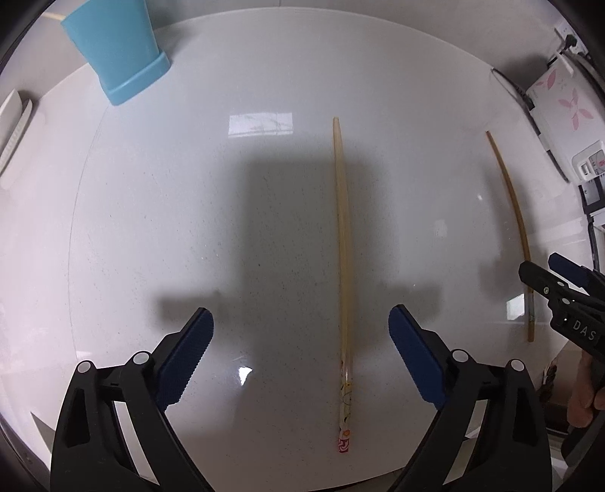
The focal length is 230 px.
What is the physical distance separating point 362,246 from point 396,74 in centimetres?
20.4

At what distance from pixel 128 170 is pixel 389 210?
20.8cm

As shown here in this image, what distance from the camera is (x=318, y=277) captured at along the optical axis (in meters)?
0.144

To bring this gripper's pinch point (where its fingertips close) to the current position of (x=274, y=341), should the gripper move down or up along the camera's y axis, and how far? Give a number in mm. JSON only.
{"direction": "down", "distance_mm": 22}

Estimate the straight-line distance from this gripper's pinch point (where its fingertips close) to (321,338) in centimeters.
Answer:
2.6

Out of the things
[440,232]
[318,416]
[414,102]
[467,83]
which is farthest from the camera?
[467,83]

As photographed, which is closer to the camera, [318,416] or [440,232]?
[318,416]

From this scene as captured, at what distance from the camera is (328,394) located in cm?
13.1

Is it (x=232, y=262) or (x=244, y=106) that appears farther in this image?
(x=244, y=106)

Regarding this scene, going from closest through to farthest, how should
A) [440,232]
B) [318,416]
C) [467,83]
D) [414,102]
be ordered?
[318,416]
[440,232]
[414,102]
[467,83]

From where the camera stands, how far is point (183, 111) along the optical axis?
0.157 meters

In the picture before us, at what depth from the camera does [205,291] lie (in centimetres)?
13.6

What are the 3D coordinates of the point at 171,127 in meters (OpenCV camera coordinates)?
(-0.108, -0.101, 0.154)

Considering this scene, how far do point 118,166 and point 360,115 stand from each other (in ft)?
0.696

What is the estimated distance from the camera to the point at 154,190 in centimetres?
14.4

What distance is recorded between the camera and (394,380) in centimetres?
13.5

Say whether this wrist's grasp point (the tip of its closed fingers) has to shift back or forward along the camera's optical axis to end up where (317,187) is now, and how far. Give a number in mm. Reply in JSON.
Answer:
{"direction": "forward", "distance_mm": 23}

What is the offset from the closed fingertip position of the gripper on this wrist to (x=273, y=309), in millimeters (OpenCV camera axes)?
(-17, 2, 8)

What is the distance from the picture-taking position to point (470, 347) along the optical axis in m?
0.144

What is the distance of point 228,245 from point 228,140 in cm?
7.9

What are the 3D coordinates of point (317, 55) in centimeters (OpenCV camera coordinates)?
(1.7, -20.3, 18.2)

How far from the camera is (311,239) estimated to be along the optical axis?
14.7cm

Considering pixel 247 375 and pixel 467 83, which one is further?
pixel 467 83

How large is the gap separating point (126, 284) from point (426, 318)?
0.216 metres

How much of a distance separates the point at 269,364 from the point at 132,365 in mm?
89

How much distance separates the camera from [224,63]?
0.172m

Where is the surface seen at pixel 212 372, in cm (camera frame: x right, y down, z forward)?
(-5.7, 8.0, 12.7)
